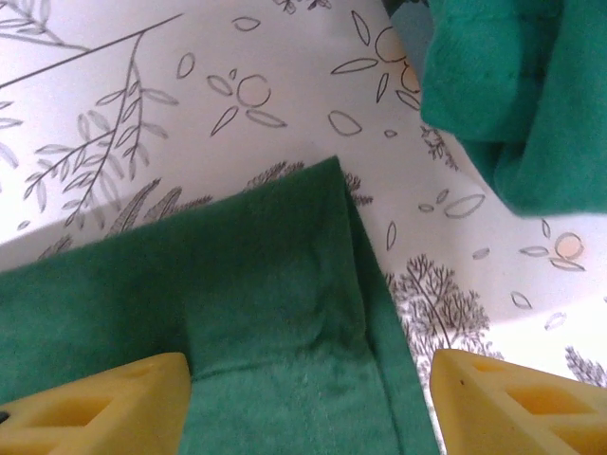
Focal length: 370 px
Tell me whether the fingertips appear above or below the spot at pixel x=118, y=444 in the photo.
Above

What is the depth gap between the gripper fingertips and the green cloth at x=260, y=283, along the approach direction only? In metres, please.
0.014m

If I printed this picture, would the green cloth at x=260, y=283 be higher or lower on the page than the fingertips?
Higher

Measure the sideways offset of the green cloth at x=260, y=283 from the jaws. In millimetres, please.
Left 13mm

